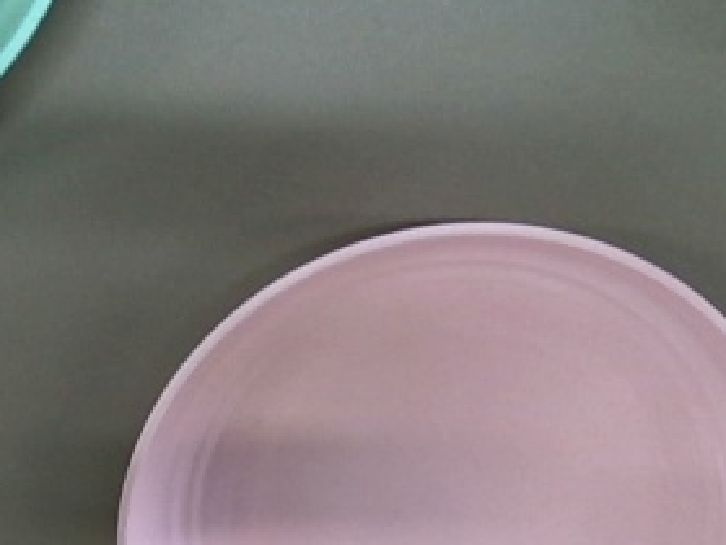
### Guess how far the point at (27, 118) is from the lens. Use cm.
27.2 centimetres

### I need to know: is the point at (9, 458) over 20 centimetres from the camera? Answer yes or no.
yes

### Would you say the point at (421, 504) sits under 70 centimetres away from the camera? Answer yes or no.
yes

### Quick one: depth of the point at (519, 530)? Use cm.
30.9 centimetres

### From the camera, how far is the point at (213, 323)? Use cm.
28.9 centimetres

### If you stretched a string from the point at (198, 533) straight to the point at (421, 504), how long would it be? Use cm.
6.9 centimetres

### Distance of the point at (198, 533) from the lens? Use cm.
29.8 centimetres

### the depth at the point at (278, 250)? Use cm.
28.5 centimetres

